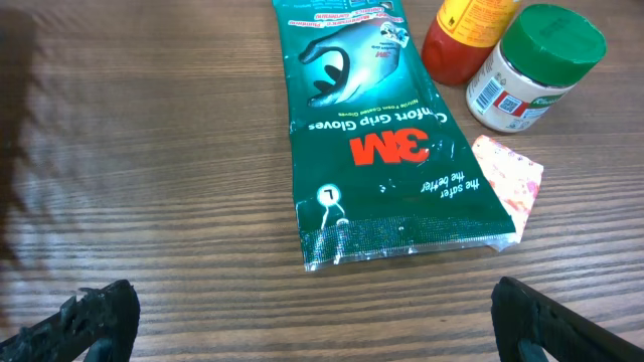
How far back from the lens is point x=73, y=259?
Approximately 20.6 cm.
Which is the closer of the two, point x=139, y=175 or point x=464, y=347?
Point x=464, y=347.
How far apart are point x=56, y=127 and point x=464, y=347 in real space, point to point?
Approximately 33.3 cm.
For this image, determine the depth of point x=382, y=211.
Approximately 21.5 cm.
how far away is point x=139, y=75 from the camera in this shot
Approximately 28.2 cm.
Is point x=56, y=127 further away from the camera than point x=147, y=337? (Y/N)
Y.
